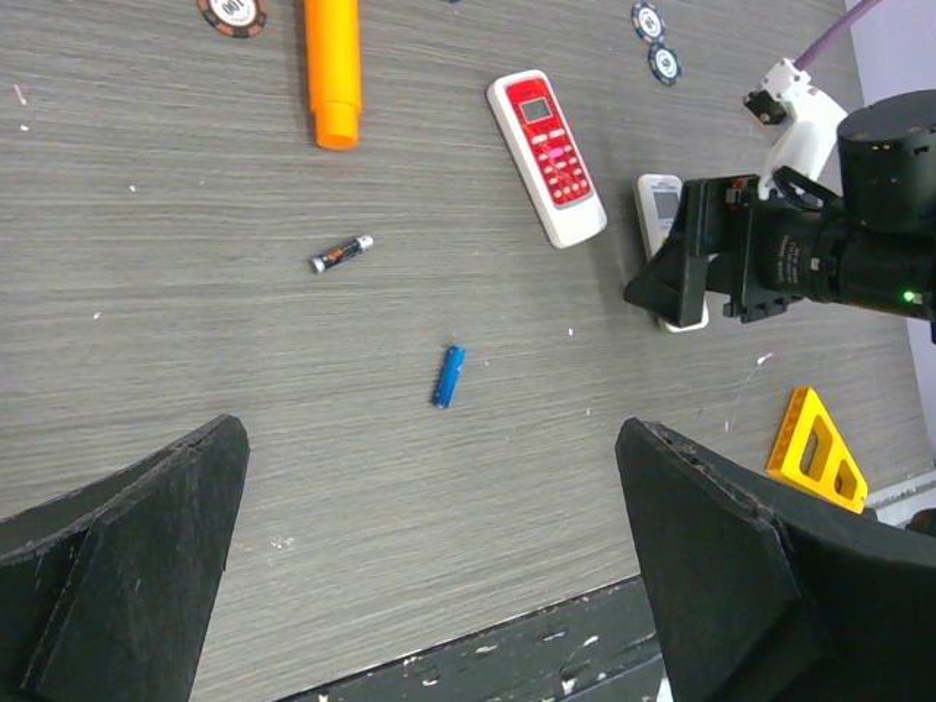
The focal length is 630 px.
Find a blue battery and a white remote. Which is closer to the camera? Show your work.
Blue battery: pixel (457, 351), depth ≈ 42.0 cm
White remote: pixel (534, 125), depth ≈ 47.0 cm
Compare the depths: 42.0 < 47.0
Closer: blue battery
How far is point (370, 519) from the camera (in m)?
0.383
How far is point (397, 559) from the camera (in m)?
0.388
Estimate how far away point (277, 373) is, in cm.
36.7
